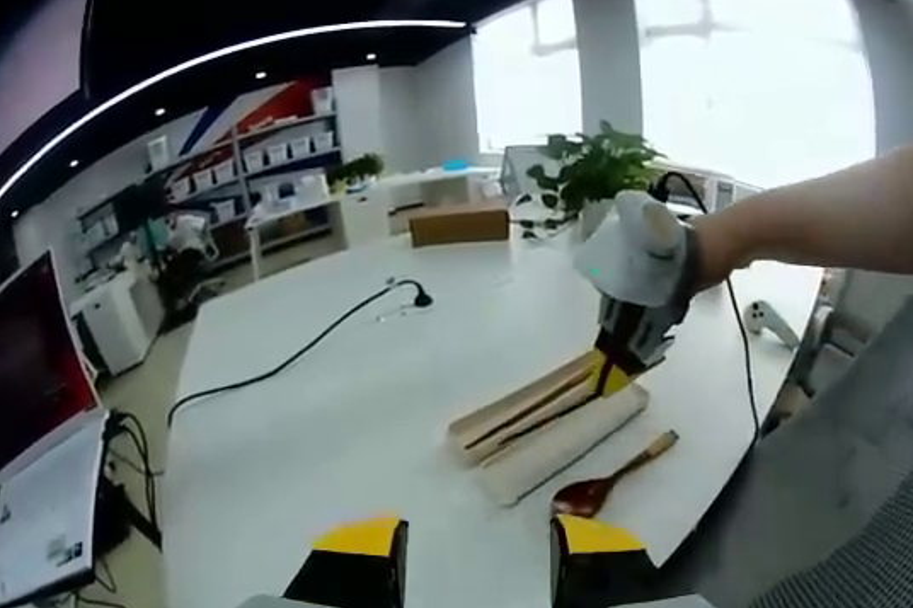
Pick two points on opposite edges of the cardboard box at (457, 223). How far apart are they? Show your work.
Physical span ~ 29.9 cm
Edge pixels: (409, 227), (508, 219)
Span in pixels = sqrt((508 - 409)**2 + (227 - 219)**2) = 99 px
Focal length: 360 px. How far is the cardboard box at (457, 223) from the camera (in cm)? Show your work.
Depth = focal length * physical span / span in pixels = 360 * 29.9 / 99 = 108.7 cm
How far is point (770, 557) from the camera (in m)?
0.230
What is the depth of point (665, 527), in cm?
29.0
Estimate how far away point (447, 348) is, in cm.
57.5
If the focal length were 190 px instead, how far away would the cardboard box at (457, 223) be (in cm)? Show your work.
Depth = focal length * physical span / span in pixels = 190 * 29.9 / 99 = 57.4 cm
